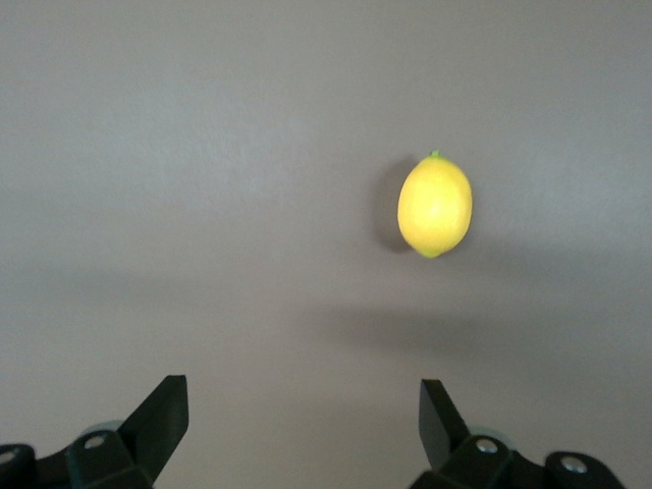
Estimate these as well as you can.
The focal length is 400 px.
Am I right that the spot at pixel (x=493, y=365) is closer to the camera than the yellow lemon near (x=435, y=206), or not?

no

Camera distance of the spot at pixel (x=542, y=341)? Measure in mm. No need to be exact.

about 393 mm

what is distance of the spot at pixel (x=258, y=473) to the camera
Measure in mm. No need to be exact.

about 413 mm

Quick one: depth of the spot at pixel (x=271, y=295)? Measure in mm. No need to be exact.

about 391 mm

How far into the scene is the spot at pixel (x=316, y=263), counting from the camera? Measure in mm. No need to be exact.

about 387 mm

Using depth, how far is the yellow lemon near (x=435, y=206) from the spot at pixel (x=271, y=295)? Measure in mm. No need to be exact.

about 178 mm

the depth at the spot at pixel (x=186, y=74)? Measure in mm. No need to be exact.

about 369 mm

